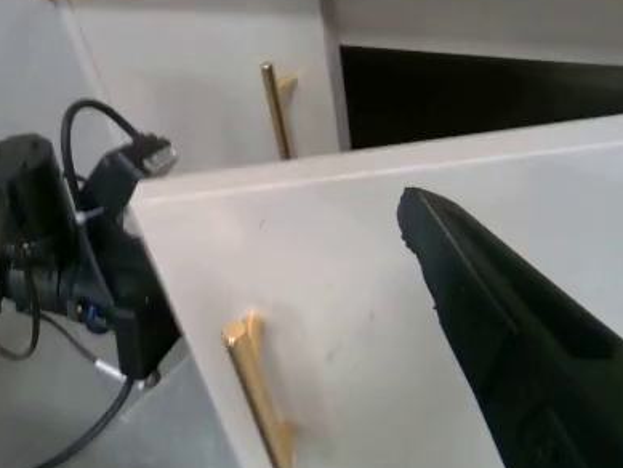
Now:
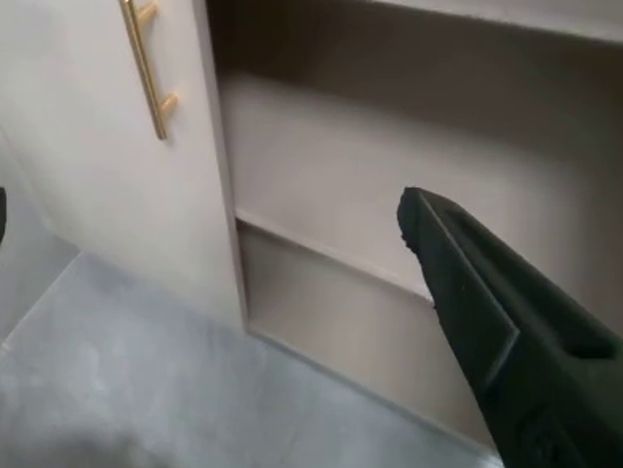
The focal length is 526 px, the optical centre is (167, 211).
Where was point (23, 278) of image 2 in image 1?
hidden
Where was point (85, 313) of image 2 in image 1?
[207, 399]
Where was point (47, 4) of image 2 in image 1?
[200, 82]
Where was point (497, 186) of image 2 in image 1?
out of view
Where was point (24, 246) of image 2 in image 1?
hidden
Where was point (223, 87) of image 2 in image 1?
hidden
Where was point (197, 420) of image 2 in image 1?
out of view
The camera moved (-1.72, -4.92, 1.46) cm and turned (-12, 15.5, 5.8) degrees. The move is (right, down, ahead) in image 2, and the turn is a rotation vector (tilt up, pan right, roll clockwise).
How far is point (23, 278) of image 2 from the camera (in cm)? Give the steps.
Same point in image 1: hidden, so can't triangulate
Depth by eye: about 100.2 cm
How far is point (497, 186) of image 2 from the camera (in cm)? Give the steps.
Same point in image 1: out of view, so can't triangulate
Depth by eye: about 56.7 cm
